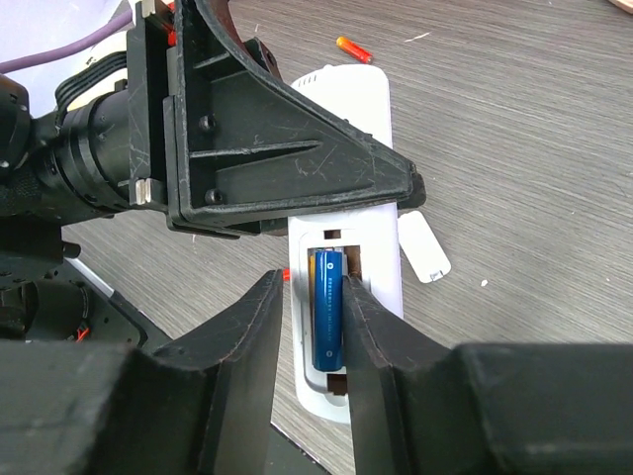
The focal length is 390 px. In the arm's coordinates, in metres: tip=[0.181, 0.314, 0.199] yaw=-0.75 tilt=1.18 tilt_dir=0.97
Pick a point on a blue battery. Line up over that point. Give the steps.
Blue battery: pixel (328, 261)
Where the gripper would land: (310, 284)
Gap right in the picture ≈ 0.009 m
Gap up in the picture ≈ 0.007 m
Picture right, in the arm's axes = (cos(yaw), sin(yaw)) = (cos(-0.75), sin(-0.75)) = (0.732, -0.682)
Picture up, in the arm's axes = (-sin(yaw), cos(yaw)) = (0.682, 0.732)
Move = gap right * picture right + gap up * picture up = 0.009 * (0.732, -0.682) + 0.007 * (0.682, 0.732) = (0.011, -0.001) m
Goal = tip + move = (0.181, 0.314) + (0.011, -0.001) = (0.192, 0.313) m
Length of the move = sqrt(0.011^2 + (-0.001)^2) = 0.011 m
Lined up already (within 0.02 m)? 0.011 < 0.02, so yes
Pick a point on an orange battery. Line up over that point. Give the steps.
Orange battery: pixel (343, 44)
Where the gripper would land: (310, 284)
Gap right in the picture ≈ -0.031 m, after correcting for the viewing angle (in raw pixels, the point is right of the landing spot)
Gap up in the picture ≈ 0.265 m
Picture right, in the arm's axes = (cos(yaw), sin(yaw)) = (cos(-0.75), sin(-0.75)) = (0.732, -0.682)
Picture up, in the arm's axes = (-sin(yaw), cos(yaw)) = (0.682, 0.732)
Move = gap right * picture right + gap up * picture up = -0.031 * (0.732, -0.682) + 0.265 * (0.682, 0.732) = (0.158, 0.215) m
Goal = tip + move = (0.181, 0.314) + (0.158, 0.215) = (0.339, 0.529) m
Length of the move = sqrt(0.158^2 + 0.215^2) = 0.267 m
Lined up already (within 0.02 m)? 0.267 >= 0.02, so no
